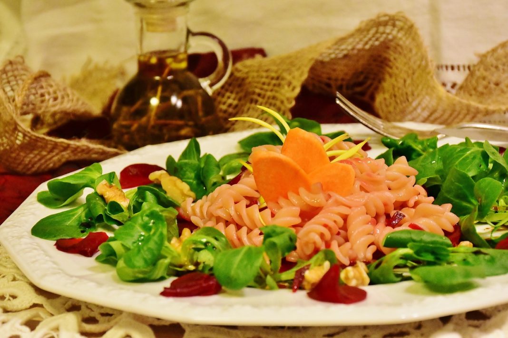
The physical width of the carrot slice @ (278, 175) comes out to 2.4 cm.
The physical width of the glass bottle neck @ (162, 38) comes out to 3.4 cm.
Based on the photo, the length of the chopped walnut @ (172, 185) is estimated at 2.7 cm.
